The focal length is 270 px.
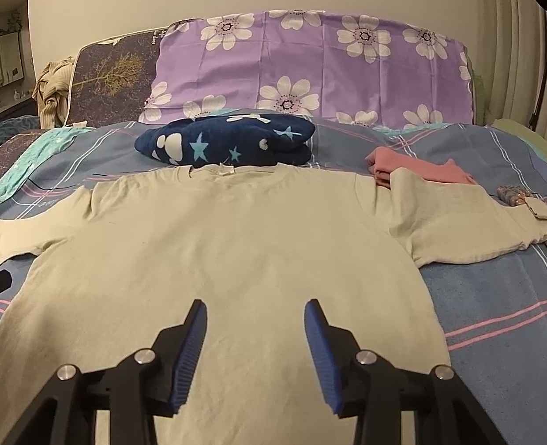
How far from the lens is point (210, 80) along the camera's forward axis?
0.995m

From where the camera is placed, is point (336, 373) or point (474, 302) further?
point (474, 302)

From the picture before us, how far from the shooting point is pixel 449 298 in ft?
0.723

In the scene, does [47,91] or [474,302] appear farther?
[47,91]

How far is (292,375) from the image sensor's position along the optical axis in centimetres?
16.9

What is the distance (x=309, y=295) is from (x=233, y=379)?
0.328 feet

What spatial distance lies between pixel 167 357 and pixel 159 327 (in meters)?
0.143

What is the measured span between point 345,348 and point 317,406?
104 mm

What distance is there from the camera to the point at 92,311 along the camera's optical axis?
0.200 metres

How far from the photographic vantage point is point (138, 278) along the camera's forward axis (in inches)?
9.40

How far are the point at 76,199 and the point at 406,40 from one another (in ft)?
4.443

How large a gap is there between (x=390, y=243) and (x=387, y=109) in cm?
93.1

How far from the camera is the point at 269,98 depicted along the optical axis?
0.996m

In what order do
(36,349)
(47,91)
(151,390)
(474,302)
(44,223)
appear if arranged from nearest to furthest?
(151,390) < (36,349) < (474,302) < (44,223) < (47,91)

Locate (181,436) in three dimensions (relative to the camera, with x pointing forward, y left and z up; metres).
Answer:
(0.125, 0.057, -0.137)

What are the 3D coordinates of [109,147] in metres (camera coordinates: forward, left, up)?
(0.654, 0.471, 0.225)

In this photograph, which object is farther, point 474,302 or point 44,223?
point 44,223

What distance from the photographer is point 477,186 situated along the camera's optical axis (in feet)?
1.122

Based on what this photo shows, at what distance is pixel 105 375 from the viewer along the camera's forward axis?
62 mm

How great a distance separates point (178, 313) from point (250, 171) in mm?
265

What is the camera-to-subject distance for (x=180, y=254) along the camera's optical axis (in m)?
0.270

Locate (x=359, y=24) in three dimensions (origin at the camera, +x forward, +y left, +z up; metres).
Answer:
(0.921, -0.400, 0.888)

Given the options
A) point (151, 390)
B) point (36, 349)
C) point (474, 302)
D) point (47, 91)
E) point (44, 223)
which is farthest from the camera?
point (47, 91)
